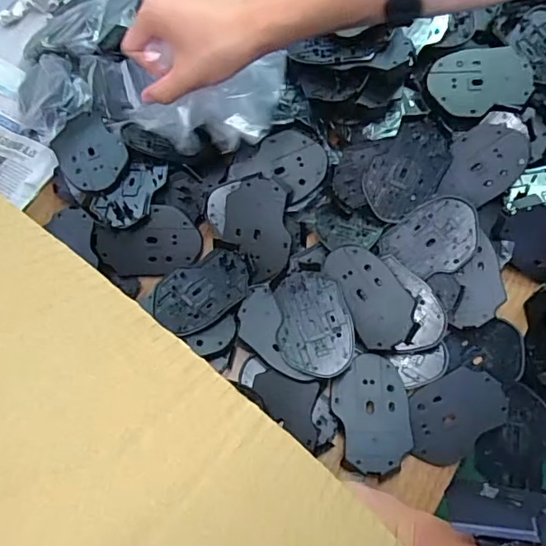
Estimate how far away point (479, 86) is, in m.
0.55
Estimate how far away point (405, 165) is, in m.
0.55
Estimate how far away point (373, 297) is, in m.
0.51
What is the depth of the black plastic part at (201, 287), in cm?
53.3
